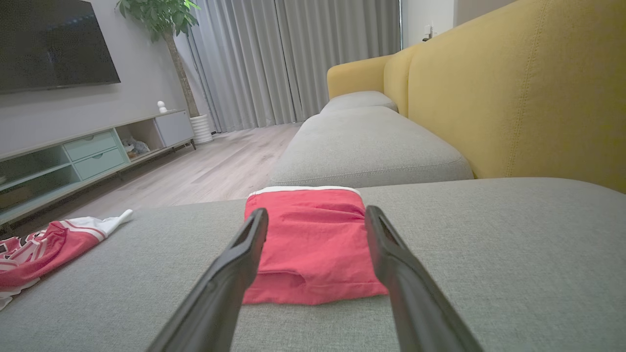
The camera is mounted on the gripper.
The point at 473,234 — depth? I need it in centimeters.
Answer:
About 27.3 centimeters
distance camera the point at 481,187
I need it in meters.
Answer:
About 0.387 meters
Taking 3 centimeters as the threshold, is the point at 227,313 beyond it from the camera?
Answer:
Yes
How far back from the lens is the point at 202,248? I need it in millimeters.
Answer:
About 328 millimeters
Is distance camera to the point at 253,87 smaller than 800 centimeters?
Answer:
Yes
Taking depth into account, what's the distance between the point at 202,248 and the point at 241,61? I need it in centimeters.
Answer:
About 382.7 centimeters
